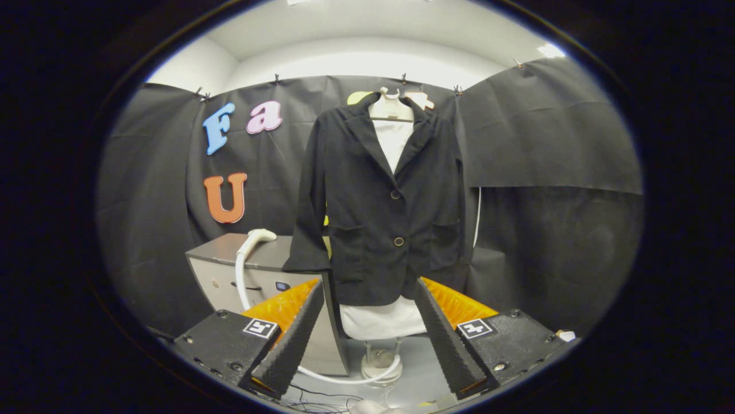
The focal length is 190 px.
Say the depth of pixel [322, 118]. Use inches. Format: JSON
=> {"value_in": 17.8}
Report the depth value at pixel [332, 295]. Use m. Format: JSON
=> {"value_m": 0.474}
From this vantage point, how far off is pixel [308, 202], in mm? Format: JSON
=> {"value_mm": 483}
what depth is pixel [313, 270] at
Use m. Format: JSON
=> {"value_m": 0.432}
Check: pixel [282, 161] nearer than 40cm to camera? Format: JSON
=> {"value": false}
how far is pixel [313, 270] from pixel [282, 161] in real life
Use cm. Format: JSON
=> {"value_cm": 69.4}
